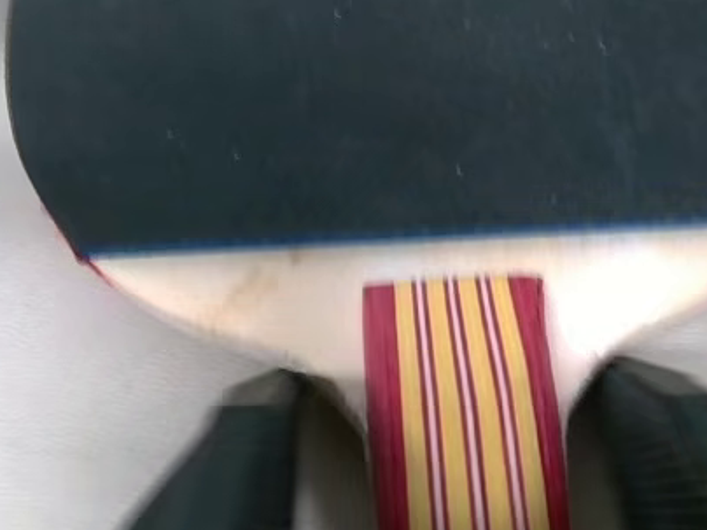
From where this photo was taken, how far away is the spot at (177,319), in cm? 10.6 cm
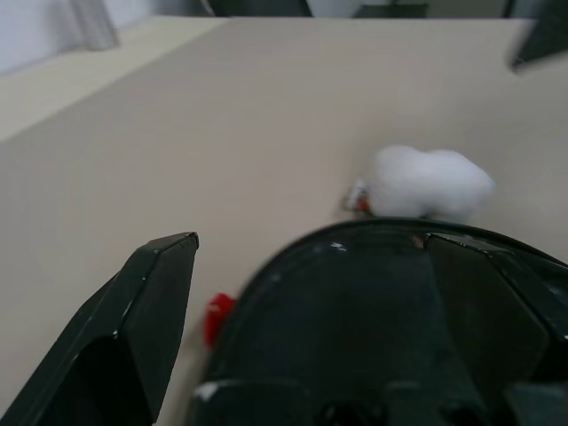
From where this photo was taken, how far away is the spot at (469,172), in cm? 20.3 cm
